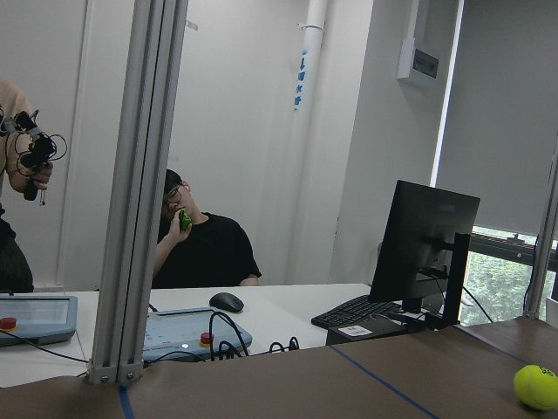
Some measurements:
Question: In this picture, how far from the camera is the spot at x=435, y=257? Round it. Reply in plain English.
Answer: Roughly 1.17m from the viewpoint.

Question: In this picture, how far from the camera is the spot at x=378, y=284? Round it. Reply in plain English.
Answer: Roughly 1.01m from the viewpoint.

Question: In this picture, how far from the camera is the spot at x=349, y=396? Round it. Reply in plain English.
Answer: Roughly 0.61m from the viewpoint.

